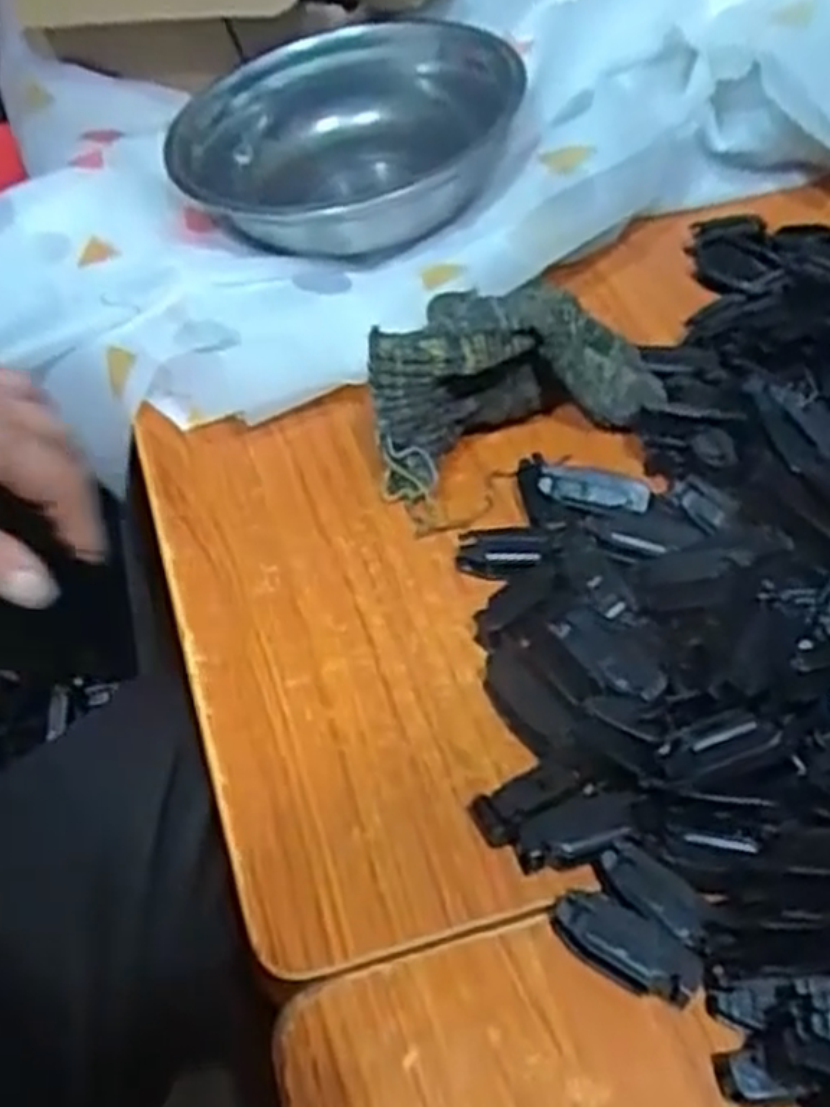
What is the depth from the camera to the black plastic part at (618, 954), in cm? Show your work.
Opposite edges: (556, 901), (698, 989)
Physical size across the line of sight: about 5.4 cm
Apparent size = sqrt((698 - 556)^2 + (989 - 901)^2) = 167 px
Focal length: about 1110 px
Distance from the camera = focal length * physical size / apparent size = 1110 * 5.4 / 167 = 35.9 cm
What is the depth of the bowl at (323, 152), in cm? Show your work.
Opposite edges: (166, 172), (527, 73)
Physical size across the line of sight: about 22.2 cm
Apparent size = sqrt((527 - 166)^2 + (172 - 73)^2) = 374 px
Distance from the camera = focal length * physical size / apparent size = 1110 * 22.2 / 374 = 65.9 cm
